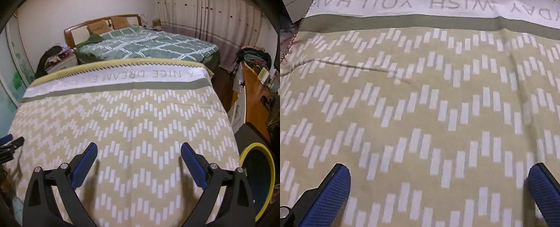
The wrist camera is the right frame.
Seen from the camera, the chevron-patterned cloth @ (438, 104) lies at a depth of 14.3 cm.
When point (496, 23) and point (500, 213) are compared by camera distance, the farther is point (496, 23).
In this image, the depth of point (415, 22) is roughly 19.3 cm.
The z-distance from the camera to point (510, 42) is 17.1 cm.
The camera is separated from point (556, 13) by 19.0 cm.
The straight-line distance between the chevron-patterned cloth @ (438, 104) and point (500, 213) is 7.8 cm.
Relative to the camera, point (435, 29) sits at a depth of 18.5 cm.
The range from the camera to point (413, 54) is 17.0 cm.
